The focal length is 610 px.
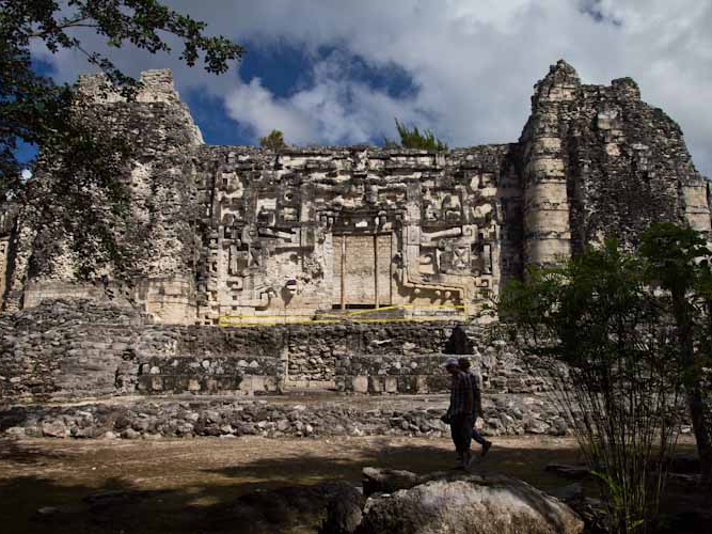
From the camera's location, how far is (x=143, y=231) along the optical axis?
67.0 feet

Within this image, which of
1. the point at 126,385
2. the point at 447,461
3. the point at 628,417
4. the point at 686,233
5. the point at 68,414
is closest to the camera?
the point at 628,417

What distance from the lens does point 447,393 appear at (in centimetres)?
1199

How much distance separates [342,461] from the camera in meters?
7.42

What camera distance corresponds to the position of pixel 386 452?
8.19 m

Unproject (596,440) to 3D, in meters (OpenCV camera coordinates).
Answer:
(1.92, 1.39, 4.85)

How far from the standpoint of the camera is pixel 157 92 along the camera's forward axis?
21.9 meters

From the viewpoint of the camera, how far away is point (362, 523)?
397cm

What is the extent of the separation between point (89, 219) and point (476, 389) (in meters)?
5.54

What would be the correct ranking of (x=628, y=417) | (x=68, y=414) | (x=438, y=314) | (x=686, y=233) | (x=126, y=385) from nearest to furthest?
(x=628, y=417)
(x=686, y=233)
(x=68, y=414)
(x=126, y=385)
(x=438, y=314)

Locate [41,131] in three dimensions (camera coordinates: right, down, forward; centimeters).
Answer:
(-373, -160, 721)

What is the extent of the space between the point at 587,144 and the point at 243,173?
12.3 meters

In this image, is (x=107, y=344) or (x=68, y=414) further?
(x=107, y=344)

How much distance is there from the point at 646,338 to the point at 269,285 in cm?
1664

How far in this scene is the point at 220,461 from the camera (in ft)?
23.8

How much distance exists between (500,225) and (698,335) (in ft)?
53.1

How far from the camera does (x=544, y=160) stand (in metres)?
20.8

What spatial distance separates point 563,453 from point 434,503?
5137 millimetres

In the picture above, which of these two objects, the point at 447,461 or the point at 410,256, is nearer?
the point at 447,461

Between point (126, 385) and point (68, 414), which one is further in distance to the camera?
point (126, 385)

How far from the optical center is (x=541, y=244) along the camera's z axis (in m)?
20.1

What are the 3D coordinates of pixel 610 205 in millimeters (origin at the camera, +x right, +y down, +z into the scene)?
(8529, -2060, 20323)

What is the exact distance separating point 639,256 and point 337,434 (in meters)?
5.35
